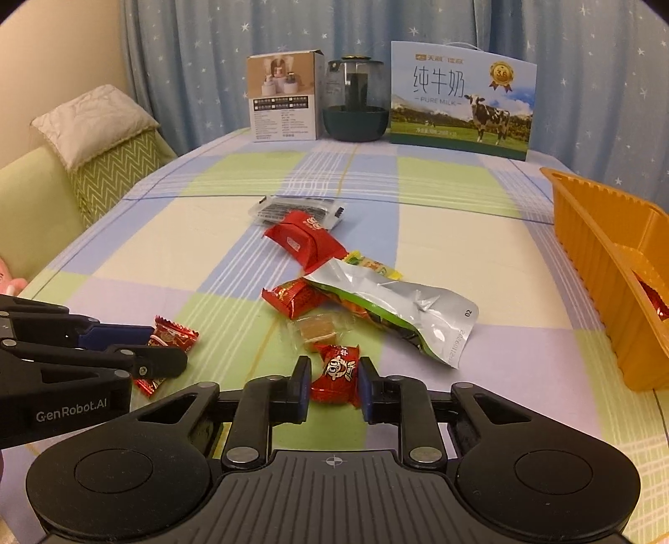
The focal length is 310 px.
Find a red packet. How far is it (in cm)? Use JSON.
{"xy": [300, 234], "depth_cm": 24.0}
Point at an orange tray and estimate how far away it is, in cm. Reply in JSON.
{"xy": [600, 252], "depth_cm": 17.1}
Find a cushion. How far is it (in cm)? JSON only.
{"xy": [105, 178], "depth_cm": 85.5}
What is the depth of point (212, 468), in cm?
5.4
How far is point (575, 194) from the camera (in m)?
0.265
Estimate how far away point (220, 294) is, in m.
0.227
